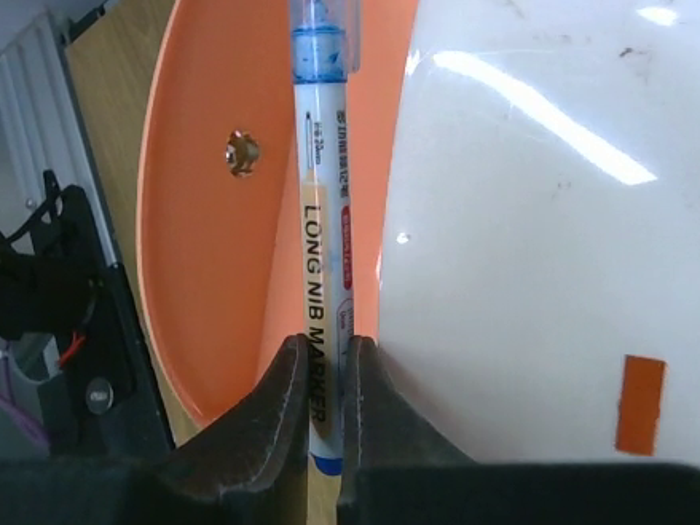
depth reading for the white marker at (322, 201) ... 0.13m
depth reading for the point at (517, 93) ... 0.13m
depth reading for the point at (525, 50) ... 0.13m
